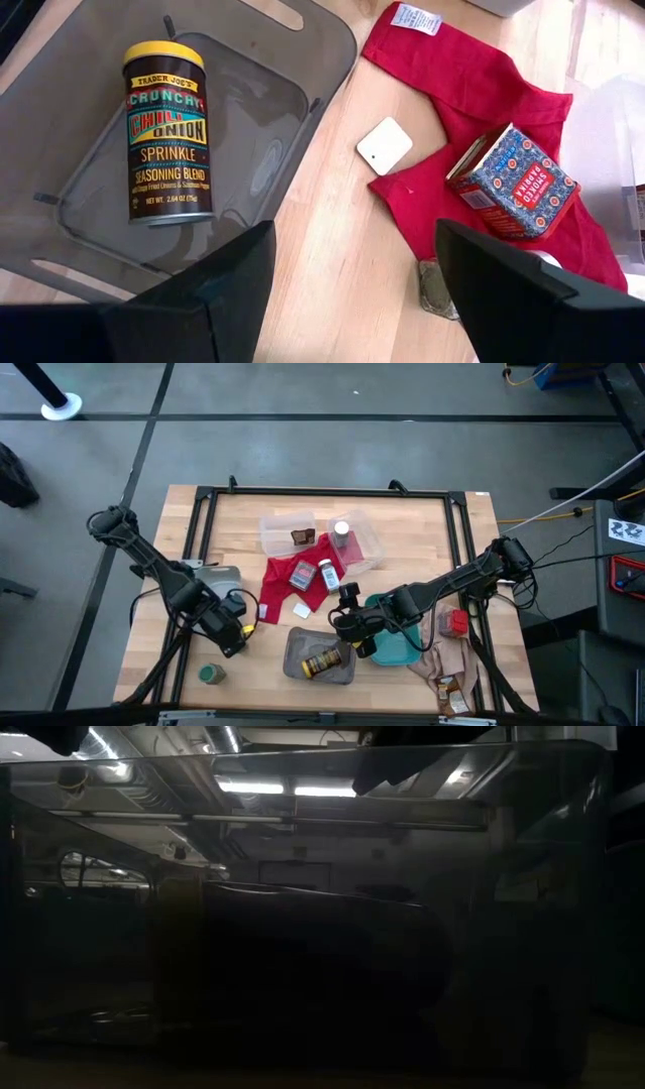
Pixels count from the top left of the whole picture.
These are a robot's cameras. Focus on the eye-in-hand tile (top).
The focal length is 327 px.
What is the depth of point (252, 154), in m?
0.258
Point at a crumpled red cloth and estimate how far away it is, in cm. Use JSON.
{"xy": [484, 91], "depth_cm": 30.9}
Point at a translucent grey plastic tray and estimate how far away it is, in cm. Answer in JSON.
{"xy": [301, 61], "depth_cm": 28.7}
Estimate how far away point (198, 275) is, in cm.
6.8
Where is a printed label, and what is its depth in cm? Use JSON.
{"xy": [166, 131], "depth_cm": 19.0}
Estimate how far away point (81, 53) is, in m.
0.237
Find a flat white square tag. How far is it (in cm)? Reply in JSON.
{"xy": [384, 144], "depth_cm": 29.0}
